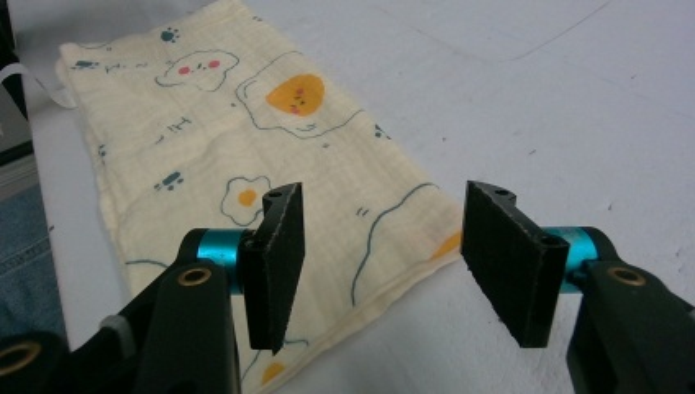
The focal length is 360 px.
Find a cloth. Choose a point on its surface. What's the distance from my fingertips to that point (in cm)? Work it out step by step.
Where the fingertips would meet: pixel (375, 217), depth: about 11.2 cm
Cloth: pixel (246, 155), depth: about 20.1 cm
Forward = object depth - fingertip depth = 20.1 - 11.2 = 8.9 cm
Right of the fingertips: about -6.6 cm
Down from the fingertips: about -3.0 cm
Total distance = sqrt(forward^2 + right^2 + down^2) = sqrt(8.9^2 + (-6.6)^2 + (-3.0)^2) = 11.5 cm
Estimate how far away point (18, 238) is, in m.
0.291
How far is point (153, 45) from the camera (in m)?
0.284
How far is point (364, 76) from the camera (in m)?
0.232
